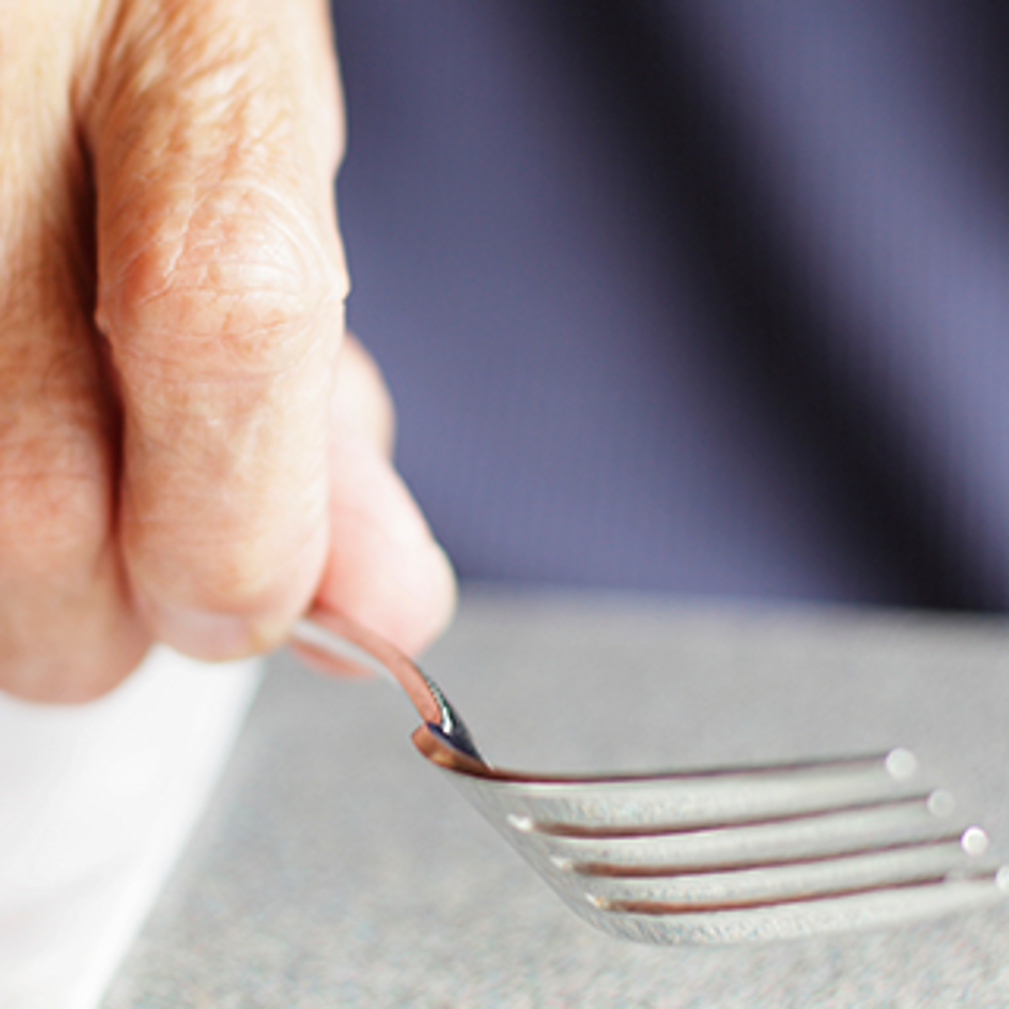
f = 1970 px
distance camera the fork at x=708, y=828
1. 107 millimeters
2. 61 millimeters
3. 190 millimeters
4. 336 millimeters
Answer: 3
